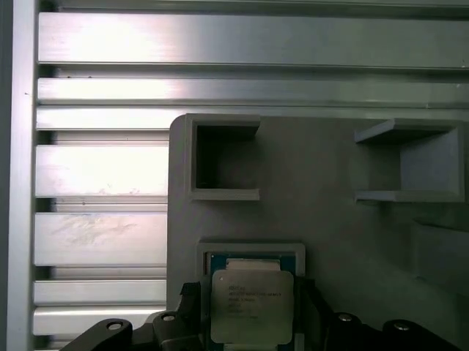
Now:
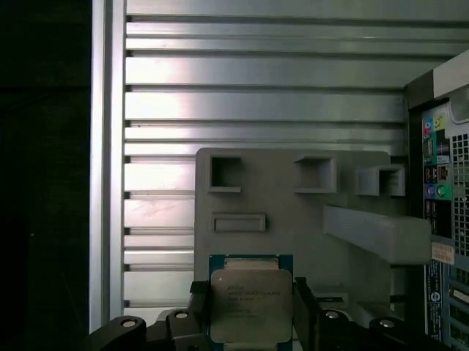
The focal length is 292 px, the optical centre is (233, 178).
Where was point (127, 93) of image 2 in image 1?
[42, 15]
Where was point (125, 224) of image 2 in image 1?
[37, 261]
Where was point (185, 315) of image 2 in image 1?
on the gripper
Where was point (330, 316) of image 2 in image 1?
on the gripper
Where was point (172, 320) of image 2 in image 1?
on the gripper
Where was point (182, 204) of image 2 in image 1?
[145, 221]
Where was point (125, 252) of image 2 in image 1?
[36, 313]
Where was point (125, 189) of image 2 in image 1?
[38, 192]
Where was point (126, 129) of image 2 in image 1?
[40, 82]
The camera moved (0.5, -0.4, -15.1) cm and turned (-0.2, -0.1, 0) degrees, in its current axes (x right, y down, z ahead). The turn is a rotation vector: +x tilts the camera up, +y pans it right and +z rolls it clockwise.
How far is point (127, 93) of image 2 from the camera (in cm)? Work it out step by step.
In image 1: (42, 15)
Lens distortion: small
Without the rotation = (42, 15) rotated by (0.2, 0.1, 0) degrees = (42, 14)
Disparity in x = 42 - 127 = -85 px
Pixels from centre = 42 - 233 = -191 px
Depth = (focal length * move right - pixels from centre * move ahead) / disparity = (292 * 0.5 - (-191) * (-15.1)) / (-85) = (146 - 2884.1) / (-85) = -2738.1 / (-85) = 32.2 cm
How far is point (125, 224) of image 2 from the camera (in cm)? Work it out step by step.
In image 1: (37, 261)
Lens distortion: small
Without the rotation = (37, 261) rotated by (0.2, 0.1, 0) degrees = (38, 260)
Disparity in x = 38 - 125 = -87 px
Pixels from centre = 38 - 233 = -195 px
Depth = (focal length * move right - pixels from centre * move ahead) / disparity = (292 * 0.5 - (-195) * (-15.1)) / (-87) = (146 - 2944.5) / (-87) = -2798.5 / (-87) = 32.2 cm
